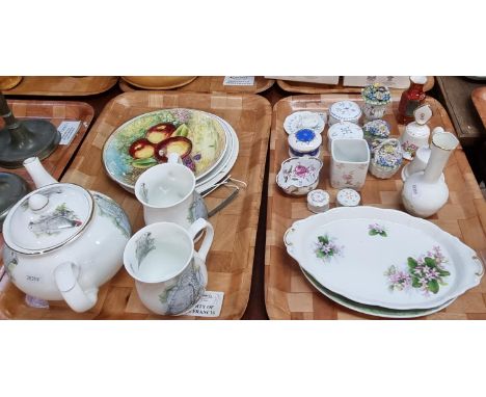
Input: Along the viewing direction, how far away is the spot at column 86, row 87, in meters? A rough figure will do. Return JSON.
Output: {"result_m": 1.32}
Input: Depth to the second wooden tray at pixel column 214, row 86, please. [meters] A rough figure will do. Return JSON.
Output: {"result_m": 1.31}
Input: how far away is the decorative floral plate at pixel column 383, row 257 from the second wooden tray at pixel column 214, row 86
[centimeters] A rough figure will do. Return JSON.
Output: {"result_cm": 52}
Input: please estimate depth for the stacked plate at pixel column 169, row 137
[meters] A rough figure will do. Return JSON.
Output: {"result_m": 1.17}
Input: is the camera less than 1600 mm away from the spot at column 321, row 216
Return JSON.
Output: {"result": true}
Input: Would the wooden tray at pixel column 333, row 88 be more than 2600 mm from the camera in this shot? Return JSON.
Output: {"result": false}
